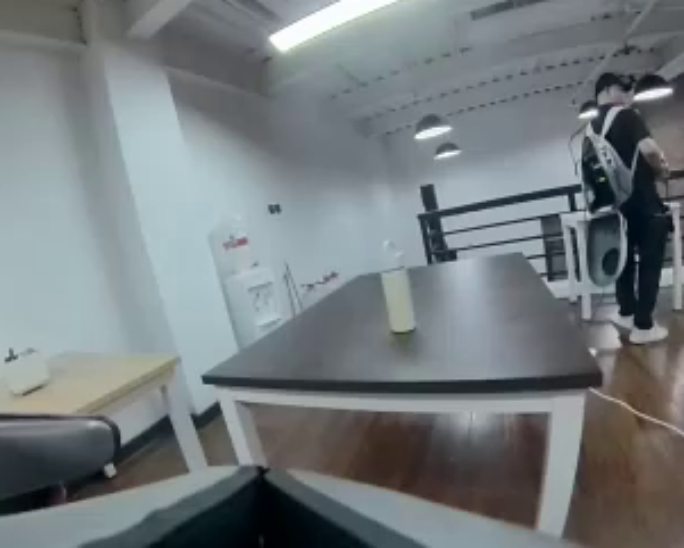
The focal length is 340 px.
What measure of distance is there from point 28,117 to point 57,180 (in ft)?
1.331

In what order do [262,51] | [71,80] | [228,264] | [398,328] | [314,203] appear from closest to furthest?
[398,328] → [71,80] → [228,264] → [262,51] → [314,203]

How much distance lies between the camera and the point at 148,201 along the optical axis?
170.9cm

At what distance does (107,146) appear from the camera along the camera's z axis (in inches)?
63.71

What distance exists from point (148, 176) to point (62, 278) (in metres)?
0.761

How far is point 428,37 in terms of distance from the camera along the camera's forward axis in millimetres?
3567

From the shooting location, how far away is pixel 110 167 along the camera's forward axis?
164.1cm

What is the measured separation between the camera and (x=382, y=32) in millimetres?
2837

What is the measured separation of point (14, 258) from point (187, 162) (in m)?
1.201

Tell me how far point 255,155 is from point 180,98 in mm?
919

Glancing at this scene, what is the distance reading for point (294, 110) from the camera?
3.877 m

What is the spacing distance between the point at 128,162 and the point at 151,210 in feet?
0.981

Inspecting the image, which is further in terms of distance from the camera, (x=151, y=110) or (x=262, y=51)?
(x=262, y=51)

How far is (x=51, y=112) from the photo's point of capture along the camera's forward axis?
140.1cm

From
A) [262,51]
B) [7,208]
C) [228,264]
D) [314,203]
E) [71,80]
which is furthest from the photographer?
[314,203]

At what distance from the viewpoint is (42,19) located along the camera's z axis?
1.269 metres

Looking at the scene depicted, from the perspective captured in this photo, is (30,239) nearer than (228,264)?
Yes

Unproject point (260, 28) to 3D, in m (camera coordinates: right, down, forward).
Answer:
(-0.615, -2.167, 2.620)

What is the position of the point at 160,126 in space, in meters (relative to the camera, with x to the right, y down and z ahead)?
(-1.082, -0.946, 1.843)

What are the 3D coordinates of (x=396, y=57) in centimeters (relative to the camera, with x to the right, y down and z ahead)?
(75.8, -264.8, 397.9)

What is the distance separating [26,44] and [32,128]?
566 mm

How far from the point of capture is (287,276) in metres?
3.289

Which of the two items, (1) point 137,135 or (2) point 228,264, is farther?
(2) point 228,264
